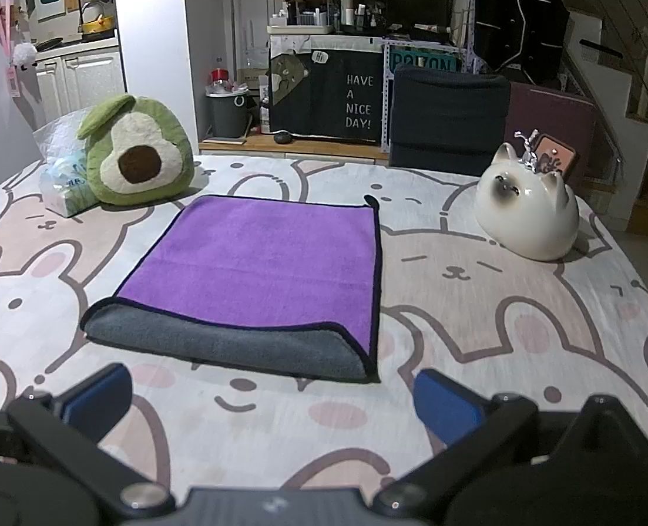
Question: Depth estimate for the spot at [161, 34], please. (in millimeters) Return JSON.
Answer: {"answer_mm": 2020}

Question: Please estimate how far the spot at [260, 185] lies from the spot at [331, 414]. (in millimeters) Return JSON.
Answer: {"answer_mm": 464}

Question: Roughly how far is the spot at [260, 94] from the spot at [247, 132] in the actual scene? (in millimeters) Return JSON.
Answer: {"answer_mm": 240}

Question: For this image, determine the depth of the spot at [260, 185]. (in millimeters) Return JSON.
Answer: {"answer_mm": 723}

Question: How far do you reckon the spot at [164, 211] is from the spot at [541, 372]? (in millimeters) Return JSON.
Answer: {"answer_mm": 564}

